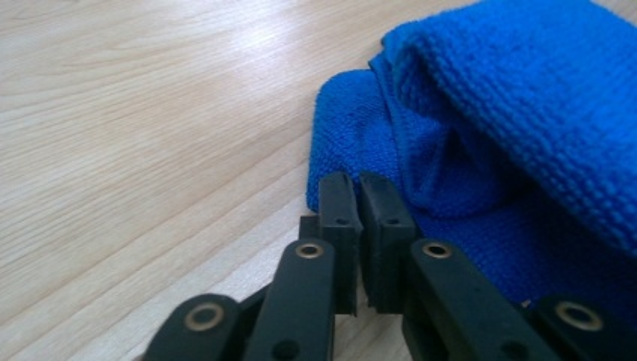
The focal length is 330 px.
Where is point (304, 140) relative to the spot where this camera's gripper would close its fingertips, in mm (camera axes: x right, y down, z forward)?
(-16, -25, 26)

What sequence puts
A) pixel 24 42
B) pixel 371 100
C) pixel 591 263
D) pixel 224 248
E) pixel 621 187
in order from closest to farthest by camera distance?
1. pixel 621 187
2. pixel 591 263
3. pixel 224 248
4. pixel 371 100
5. pixel 24 42

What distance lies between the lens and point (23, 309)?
0.099 metres

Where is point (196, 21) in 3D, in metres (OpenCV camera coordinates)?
(-0.068, -0.087, 0.178)

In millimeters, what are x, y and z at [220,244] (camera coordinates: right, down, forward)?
(-35, 22, 114)

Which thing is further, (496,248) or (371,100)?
(371,100)

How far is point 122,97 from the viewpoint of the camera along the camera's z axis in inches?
5.74

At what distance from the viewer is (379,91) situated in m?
0.140

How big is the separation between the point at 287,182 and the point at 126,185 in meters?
0.061

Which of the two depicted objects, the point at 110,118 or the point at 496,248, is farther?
the point at 110,118

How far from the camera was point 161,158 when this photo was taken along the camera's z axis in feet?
0.428

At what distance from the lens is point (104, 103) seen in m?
0.143

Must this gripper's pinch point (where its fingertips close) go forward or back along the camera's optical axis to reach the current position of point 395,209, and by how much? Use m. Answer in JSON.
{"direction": "back", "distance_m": 0.032}

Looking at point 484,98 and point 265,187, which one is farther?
point 265,187

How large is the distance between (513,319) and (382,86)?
0.356 ft

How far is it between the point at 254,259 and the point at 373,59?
0.113 m

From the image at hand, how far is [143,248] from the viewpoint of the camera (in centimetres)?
11.1

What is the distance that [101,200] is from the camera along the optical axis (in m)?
0.119

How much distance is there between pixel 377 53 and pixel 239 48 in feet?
0.241

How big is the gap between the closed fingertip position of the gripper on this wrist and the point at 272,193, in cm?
3.0

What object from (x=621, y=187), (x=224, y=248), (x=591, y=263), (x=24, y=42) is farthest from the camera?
(x=24, y=42)

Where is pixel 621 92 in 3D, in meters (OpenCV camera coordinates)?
(0.065, -0.019, 0.070)

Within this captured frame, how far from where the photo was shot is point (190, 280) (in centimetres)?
10.7

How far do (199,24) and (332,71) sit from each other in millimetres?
80

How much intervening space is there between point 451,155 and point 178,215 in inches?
3.84

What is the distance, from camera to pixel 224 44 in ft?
0.559

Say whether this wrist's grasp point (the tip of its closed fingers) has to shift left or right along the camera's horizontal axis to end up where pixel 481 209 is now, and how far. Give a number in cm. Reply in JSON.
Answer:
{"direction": "right", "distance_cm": 3.9}
